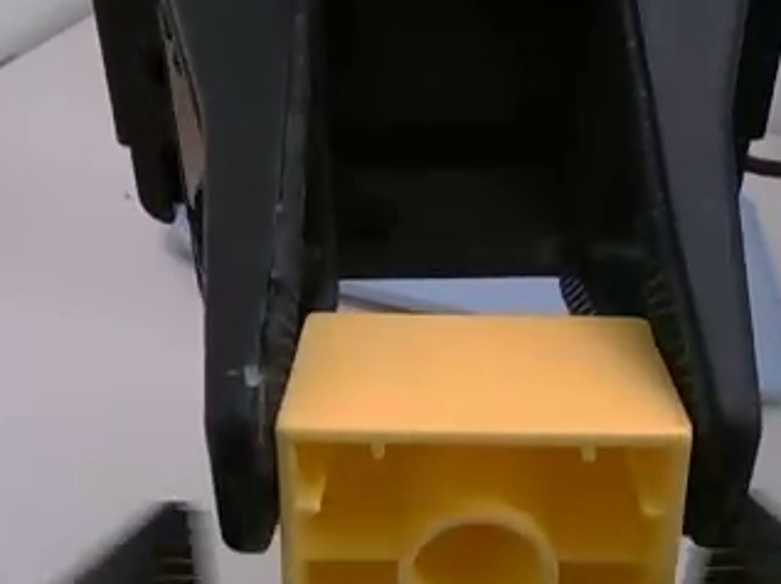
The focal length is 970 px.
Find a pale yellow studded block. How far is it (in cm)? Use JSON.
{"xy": [486, 466], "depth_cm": 7.7}
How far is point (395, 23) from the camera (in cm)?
13.6
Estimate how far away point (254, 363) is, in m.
0.08
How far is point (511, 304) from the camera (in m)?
0.56
